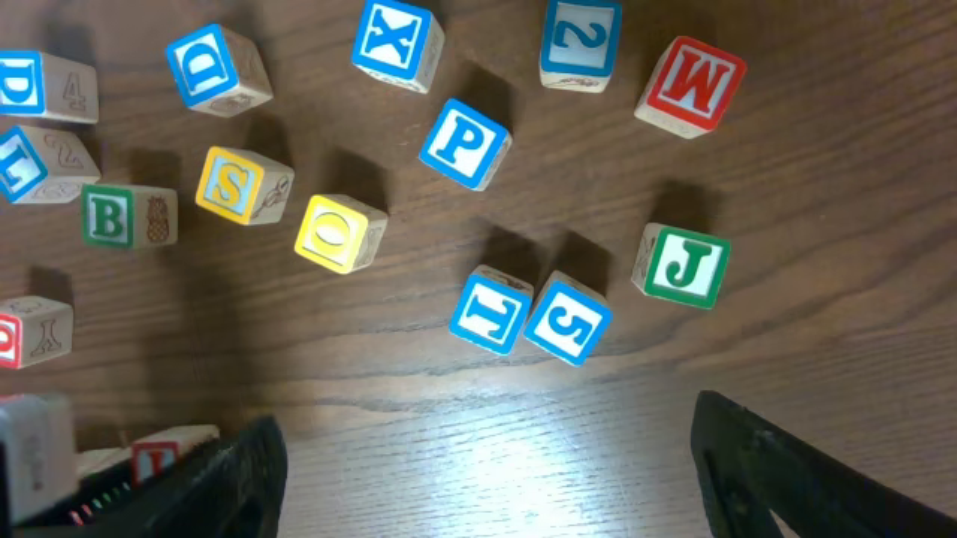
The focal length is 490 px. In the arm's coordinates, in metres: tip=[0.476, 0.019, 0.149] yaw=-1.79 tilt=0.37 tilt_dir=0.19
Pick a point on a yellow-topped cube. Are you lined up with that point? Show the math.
Yellow-topped cube: at (344, 224)
Going straight down, the gripper lands at: (517, 319)
Offset right in the image ≈ -0.079 m
Offset up in the image ≈ 0.042 m
Image right, in the arm's axes = (cos(yaw), sin(yaw)) = (cos(-1.79), sin(-1.79)) = (-0.217, -0.976)
Image up, in the arm's axes = (-sin(yaw), cos(yaw)) = (0.976, -0.217)
Move = offset right × image right + offset up × image up = -0.079 × (-0.217, -0.976) + 0.042 × (0.976, -0.217) = (0.058, 0.068) m
Target = tip + move = (0.476, 0.019) + (0.058, 0.068) = (0.534, 0.087) m
Distance to move = √(0.058² + 0.068²) = 0.089 m
Lined up (within 0.02 m)? 0.089 ≥ 0.02, so no
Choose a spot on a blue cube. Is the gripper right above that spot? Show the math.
Blue cube: at (467, 142)
Going straight down, the gripper lands at: (517, 319)
Offset right in the image ≈ -0.022 m
Offset up in the image ≈ 0.077 m
Image right, in the arm's axes = (cos(yaw), sin(yaw)) = (cos(-1.79), sin(-1.79)) = (-0.217, -0.976)
Image up, in the arm's axes = (-sin(yaw), cos(yaw)) = (0.976, -0.217)
Move = offset right × image right + offset up × image up = -0.022 × (-0.217, -0.976) + 0.077 × (0.976, -0.217) = (0.080, 0.005) m
Target = tip + move = (0.476, 0.019) + (0.080, 0.005) = (0.556, 0.024) m
Distance to move = √(0.080² + 0.005²) = 0.080 m
Lined up (within 0.02 m)? 0.080 ≥ 0.02, so no
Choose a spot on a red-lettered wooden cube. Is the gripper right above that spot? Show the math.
Red-lettered wooden cube: at (699, 73)
Going straight down, the gripper lands at: (517, 319)
Offset right in the image ≈ 0.071 m
Offset up in the image ≈ 0.103 m
Image right, in the arm's axes = (cos(yaw), sin(yaw)) = (cos(-1.79), sin(-1.79)) = (-0.217, -0.976)
Image up, in the arm's axes = (-sin(yaw), cos(yaw)) = (0.976, -0.217)
Move = offset right × image right + offset up × image up = 0.071 × (-0.217, -0.976) + 0.103 × (0.976, -0.217) = (0.085, -0.092) m
Target = tip + move = (0.476, 0.019) + (0.085, -0.092) = (0.561, -0.073) m
Distance to move = √(0.085² + (-0.092)²) = 0.125 m
Lined up (within 0.02 m)? 0.125 ≥ 0.02, so no
